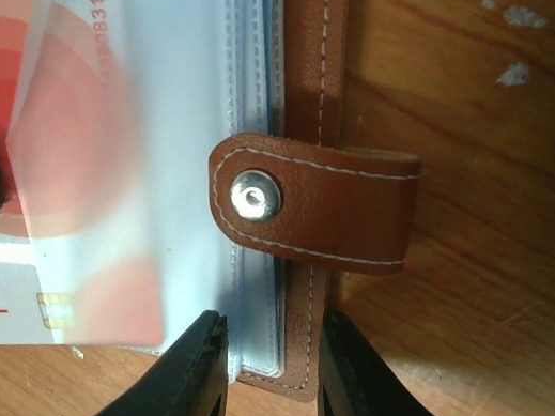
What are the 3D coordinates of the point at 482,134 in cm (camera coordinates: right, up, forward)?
(3.6, 1.3, 7.4)

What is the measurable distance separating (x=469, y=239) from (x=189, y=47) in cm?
6.4

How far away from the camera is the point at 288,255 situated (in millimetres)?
78

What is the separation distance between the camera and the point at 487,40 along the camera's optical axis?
0.069m

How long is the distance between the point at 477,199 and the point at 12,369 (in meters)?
0.159

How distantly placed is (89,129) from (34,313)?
52 millimetres

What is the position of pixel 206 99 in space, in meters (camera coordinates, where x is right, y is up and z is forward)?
(-0.014, 0.021, 0.080)

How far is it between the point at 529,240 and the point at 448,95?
30 mm

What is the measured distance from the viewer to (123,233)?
0.304 feet

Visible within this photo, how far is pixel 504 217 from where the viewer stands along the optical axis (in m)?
0.077

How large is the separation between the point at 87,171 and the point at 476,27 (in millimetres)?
80

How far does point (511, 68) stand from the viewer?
6.9 cm

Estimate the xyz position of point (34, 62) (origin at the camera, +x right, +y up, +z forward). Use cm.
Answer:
(-4.9, 2.9, 8.1)

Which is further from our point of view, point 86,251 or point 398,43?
point 86,251

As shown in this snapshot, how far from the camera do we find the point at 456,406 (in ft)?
0.307

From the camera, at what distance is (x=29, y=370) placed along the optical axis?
0.473 feet

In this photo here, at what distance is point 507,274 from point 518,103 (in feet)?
0.106

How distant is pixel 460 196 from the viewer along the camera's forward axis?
3.10 inches

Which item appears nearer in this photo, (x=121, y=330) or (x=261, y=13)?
(x=261, y=13)

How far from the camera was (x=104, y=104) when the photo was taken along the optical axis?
8.3 centimetres

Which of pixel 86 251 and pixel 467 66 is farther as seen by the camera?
pixel 86 251
